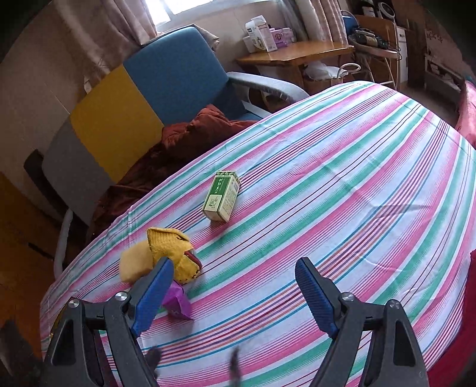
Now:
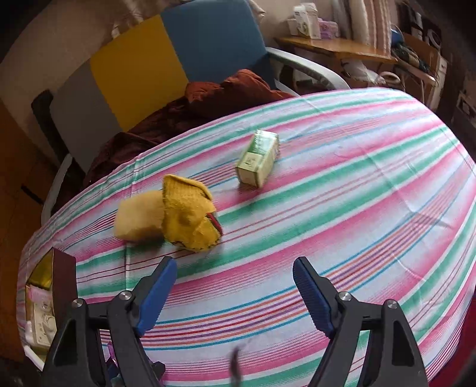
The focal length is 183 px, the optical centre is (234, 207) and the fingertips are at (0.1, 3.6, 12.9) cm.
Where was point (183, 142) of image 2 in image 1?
[162, 191]
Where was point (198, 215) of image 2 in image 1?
[178, 254]
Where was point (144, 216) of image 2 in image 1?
[140, 262]
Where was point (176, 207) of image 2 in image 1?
[159, 251]
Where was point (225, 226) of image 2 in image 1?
[203, 260]
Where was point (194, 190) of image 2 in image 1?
[171, 236]
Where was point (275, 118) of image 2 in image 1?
[237, 152]
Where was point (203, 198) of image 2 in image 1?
[179, 241]
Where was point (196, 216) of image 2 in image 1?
[175, 255]
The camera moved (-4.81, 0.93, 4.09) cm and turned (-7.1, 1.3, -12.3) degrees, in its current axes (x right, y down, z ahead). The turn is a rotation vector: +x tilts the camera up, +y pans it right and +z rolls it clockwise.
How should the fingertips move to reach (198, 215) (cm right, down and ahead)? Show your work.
Match in image 1: (178, 254)
Lens distortion: too large to triangulate
Estimated depth ≈ 17.3 cm
Right of the camera = (x - centre x) * depth / focal length = (198 - 234) * 17.3 / 183 = -3.4 cm
Down from the camera = (y - centre y) * depth / focal length = (215 - 207) * 17.3 / 183 = 0.8 cm
From the fingertips = (right, down, depth) - fingertips = (-3.4, 0.8, 17.3) - (0.1, 3.6, 12.9) = (-3.5, -2.8, 4.4) cm
Between the fingers? no
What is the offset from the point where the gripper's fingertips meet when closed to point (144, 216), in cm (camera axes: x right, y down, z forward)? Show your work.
Match in image 1: (140, 262)
Lens distortion: too large to triangulate
Estimated depth ≈ 19.6 cm
Right of the camera ≈ -10.5 cm
Down from the camera ≈ 1.0 cm
From the fingertips = (right, down, depth) - fingertips = (-10.5, 1.0, 19.6) - (0.1, 3.6, 12.9) = (-10.6, -2.6, 6.7) cm
Between the fingers? no
